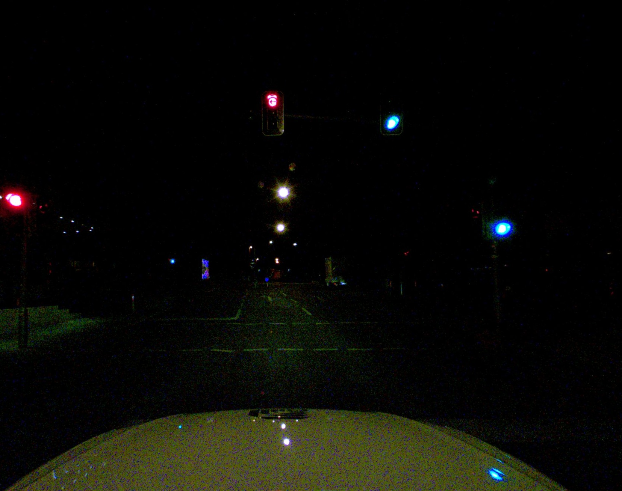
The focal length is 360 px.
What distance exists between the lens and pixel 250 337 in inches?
338

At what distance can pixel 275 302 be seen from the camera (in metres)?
19.2

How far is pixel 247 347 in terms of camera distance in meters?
7.48

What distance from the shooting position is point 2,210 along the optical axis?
8249 millimetres

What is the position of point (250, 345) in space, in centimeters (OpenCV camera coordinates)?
(-130, 213, 762)

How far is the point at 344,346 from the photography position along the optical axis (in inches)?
299

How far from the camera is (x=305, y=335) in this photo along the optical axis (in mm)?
8837

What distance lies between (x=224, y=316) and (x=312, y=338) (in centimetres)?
533

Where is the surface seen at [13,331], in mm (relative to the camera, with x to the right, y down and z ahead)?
(-7524, 2126, 8390)

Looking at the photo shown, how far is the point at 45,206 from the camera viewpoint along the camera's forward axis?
731 centimetres

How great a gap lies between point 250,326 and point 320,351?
3.88m

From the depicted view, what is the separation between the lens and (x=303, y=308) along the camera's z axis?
53.3 ft

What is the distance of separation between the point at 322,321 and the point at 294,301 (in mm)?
8524

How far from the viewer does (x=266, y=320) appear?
11.9 metres

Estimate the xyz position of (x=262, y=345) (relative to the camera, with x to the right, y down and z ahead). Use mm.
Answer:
(-1025, 2099, 7556)
